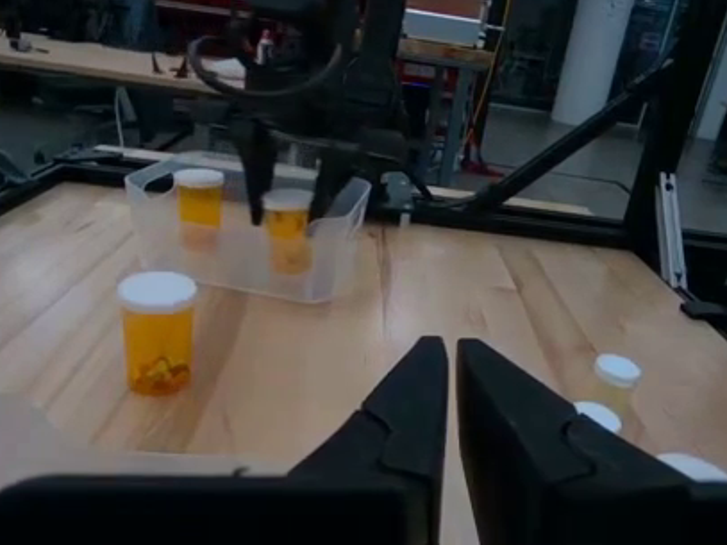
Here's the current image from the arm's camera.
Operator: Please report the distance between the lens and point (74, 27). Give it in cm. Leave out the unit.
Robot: 318.4
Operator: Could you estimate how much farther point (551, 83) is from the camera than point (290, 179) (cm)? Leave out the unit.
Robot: 413.6
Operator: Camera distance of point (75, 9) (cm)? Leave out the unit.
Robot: 320.6
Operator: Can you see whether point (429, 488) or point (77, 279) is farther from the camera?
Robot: point (77, 279)
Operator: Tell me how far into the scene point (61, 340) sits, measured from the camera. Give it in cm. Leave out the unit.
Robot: 42.9
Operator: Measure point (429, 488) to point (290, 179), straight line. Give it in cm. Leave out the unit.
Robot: 58.3
